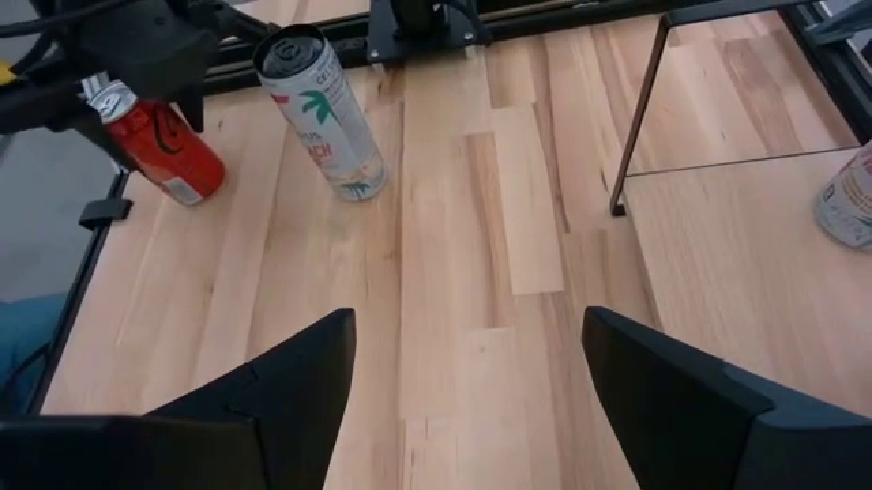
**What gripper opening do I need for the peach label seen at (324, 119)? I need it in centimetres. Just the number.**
5.4

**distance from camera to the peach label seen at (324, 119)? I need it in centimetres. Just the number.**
33.7

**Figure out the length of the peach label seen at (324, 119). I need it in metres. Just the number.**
0.159

